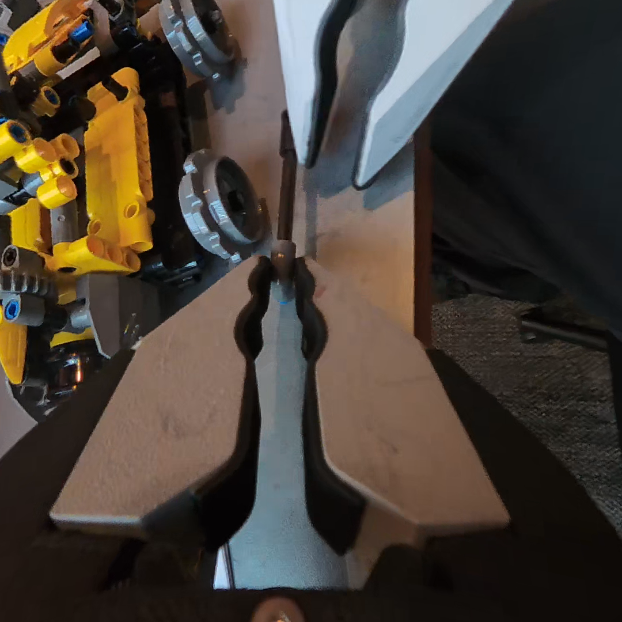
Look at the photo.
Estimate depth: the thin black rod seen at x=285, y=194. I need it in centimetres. 15.3 cm.
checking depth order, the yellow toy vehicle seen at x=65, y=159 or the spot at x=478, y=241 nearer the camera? The yellow toy vehicle seen at x=65, y=159.
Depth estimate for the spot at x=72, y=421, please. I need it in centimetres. 7.7 cm.
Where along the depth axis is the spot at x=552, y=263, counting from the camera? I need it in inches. 10.7 in.
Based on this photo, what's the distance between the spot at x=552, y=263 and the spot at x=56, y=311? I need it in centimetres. 25.4 cm.
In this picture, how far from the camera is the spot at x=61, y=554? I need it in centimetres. 5.9 cm.
